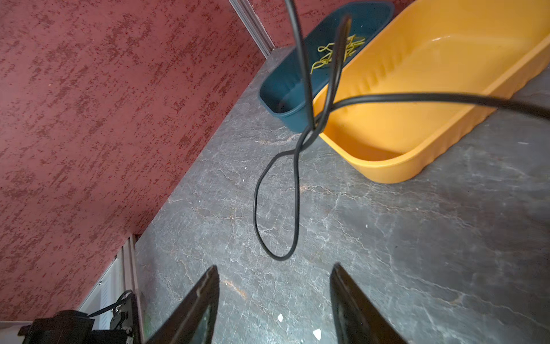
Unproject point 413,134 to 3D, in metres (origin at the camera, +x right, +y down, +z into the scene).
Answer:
(0.179, -0.038, 0.244)

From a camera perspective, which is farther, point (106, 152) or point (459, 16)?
point (106, 152)

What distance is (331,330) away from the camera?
0.201 meters

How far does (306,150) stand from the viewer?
0.343 meters

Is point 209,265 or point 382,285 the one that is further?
point 209,265

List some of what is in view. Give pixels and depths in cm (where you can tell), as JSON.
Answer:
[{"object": "yellow tray", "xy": [402, 170], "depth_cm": 19.8}, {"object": "dark blue tray", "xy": [283, 109]}]

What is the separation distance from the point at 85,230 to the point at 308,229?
24.47 inches

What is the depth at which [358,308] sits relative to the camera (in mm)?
67

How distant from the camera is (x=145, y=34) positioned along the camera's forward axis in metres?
0.491

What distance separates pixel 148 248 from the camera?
49.8 centimetres

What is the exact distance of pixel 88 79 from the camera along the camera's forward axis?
0.451 m

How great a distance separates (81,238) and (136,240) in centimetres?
12.9

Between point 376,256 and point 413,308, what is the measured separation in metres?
0.047

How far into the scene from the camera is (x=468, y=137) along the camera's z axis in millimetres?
212

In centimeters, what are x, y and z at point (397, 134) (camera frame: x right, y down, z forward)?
(16.7, -4.1, 25.8)

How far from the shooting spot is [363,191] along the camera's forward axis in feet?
0.822

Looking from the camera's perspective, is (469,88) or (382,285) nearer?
(382,285)

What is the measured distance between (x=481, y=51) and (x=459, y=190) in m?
0.181
